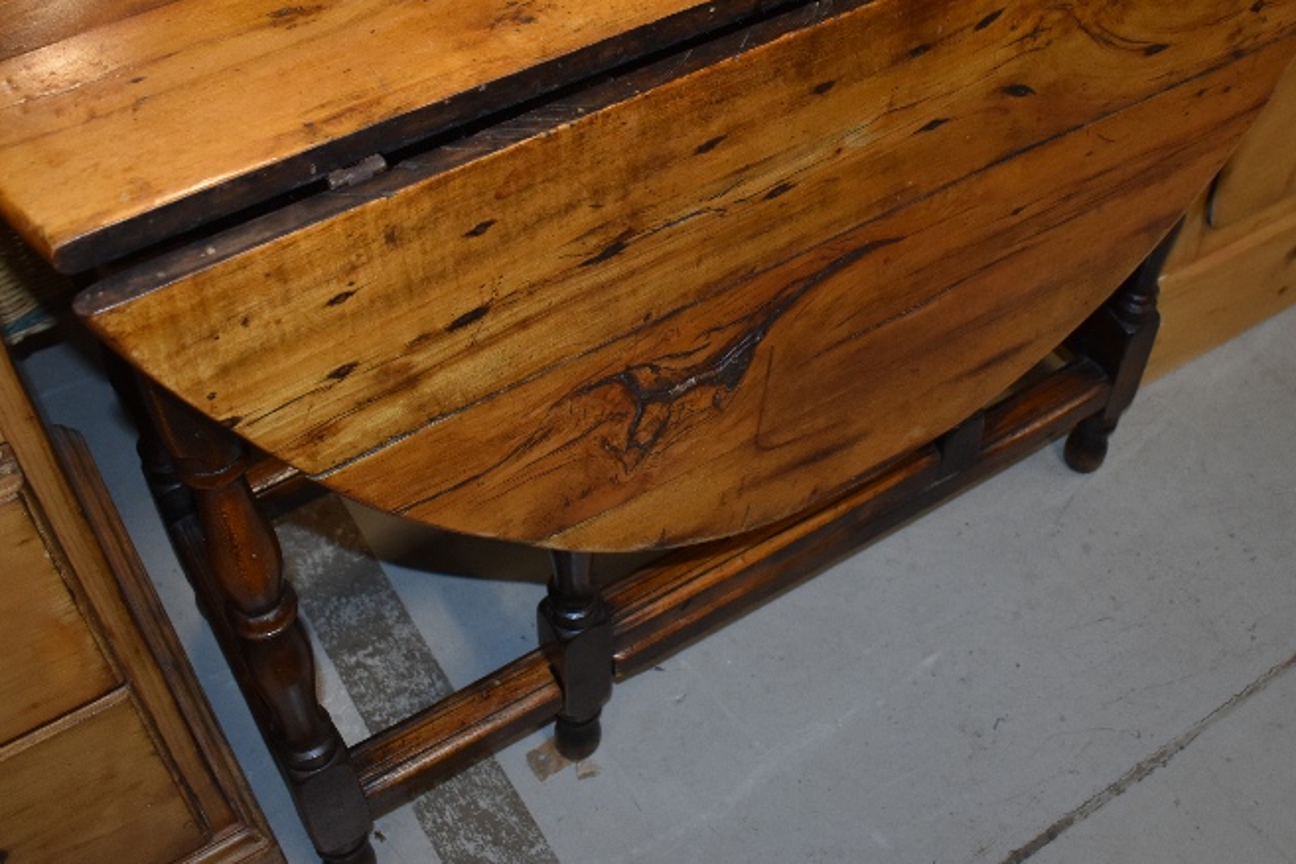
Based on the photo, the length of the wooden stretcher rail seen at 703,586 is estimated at 0.72 m.
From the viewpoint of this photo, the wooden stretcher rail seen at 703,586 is 1.76 m away.
